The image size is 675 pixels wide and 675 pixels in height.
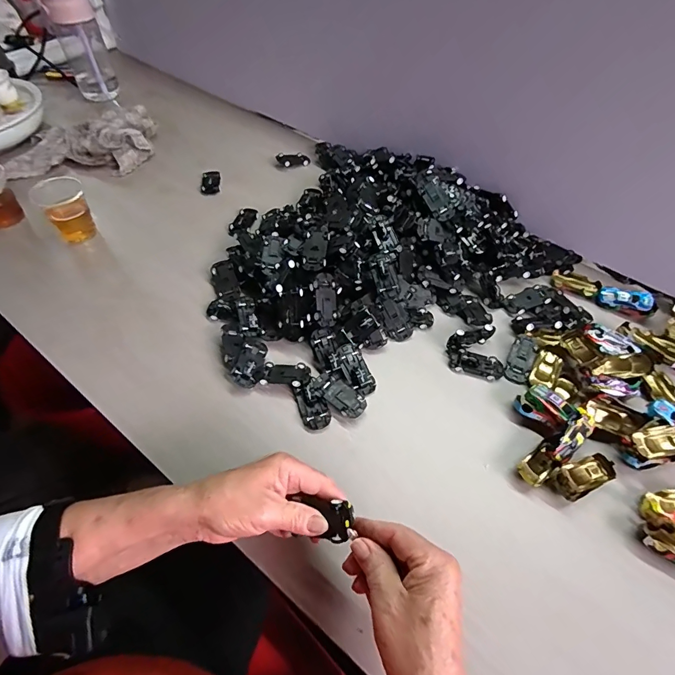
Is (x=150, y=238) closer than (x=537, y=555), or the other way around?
(x=537, y=555)

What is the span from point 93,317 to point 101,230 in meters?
0.171

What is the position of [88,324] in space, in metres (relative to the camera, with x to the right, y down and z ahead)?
(-0.332, -0.017, 0.532)

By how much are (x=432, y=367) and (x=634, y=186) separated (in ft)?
2.657

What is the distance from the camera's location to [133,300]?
0.555 meters

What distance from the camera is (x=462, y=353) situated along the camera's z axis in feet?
1.617

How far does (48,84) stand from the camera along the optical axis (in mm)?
864

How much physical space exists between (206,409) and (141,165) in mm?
513

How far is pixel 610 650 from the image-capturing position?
339 mm

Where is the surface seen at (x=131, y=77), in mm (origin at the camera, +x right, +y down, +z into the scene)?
(-472, -597, 913)

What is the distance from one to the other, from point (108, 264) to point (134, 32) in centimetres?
70.9

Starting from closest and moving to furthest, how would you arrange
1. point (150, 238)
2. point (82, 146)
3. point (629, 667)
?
point (629, 667) < point (150, 238) < point (82, 146)

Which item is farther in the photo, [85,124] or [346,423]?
[85,124]

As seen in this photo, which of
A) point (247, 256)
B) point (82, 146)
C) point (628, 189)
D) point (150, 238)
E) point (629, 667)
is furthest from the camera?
point (628, 189)

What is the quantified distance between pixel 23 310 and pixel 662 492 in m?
0.797

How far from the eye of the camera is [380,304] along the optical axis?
1.682 feet

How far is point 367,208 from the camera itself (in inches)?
21.34

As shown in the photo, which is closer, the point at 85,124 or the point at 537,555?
the point at 537,555

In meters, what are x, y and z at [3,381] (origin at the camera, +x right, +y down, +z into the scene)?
(-0.677, 0.089, 0.812)

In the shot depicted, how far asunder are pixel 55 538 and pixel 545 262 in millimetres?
648

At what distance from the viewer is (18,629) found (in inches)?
11.36

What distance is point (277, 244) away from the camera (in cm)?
53.7

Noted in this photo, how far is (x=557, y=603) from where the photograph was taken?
0.361 metres
